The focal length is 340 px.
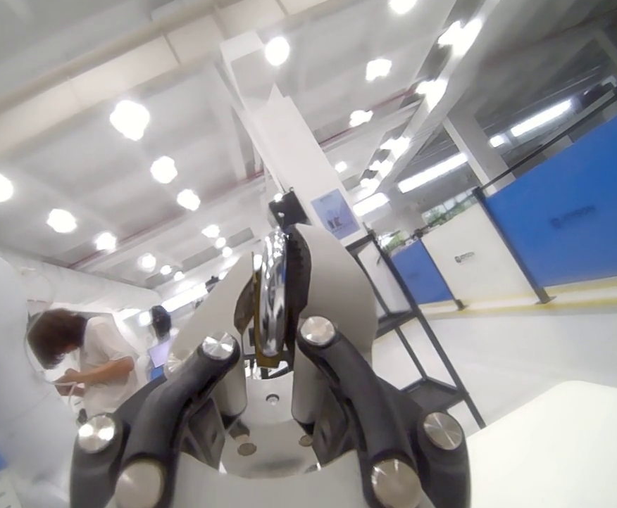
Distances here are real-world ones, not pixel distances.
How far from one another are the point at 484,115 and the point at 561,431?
7.78 meters

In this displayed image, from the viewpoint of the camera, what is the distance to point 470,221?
328.6cm

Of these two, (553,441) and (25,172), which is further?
(25,172)

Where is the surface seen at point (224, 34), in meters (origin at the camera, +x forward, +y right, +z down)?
(3.734, -0.949, -2.497)

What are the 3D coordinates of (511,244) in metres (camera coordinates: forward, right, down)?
(2.978, 1.726, -0.081)

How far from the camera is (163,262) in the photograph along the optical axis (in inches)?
277.11

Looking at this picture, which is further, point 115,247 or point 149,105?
point 115,247

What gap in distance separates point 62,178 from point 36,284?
1.91 m

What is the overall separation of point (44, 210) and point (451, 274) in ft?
18.61

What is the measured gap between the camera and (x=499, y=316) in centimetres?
323.0

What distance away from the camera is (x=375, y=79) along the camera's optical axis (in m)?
5.75

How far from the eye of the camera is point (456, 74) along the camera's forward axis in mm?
5939

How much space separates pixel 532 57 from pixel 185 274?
796.9cm

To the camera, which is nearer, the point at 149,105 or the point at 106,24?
the point at 106,24

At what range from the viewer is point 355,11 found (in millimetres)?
4323

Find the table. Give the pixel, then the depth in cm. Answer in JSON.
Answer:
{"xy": [610, 464], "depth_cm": 39.9}

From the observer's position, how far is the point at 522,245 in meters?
2.88

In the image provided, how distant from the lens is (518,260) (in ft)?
9.77
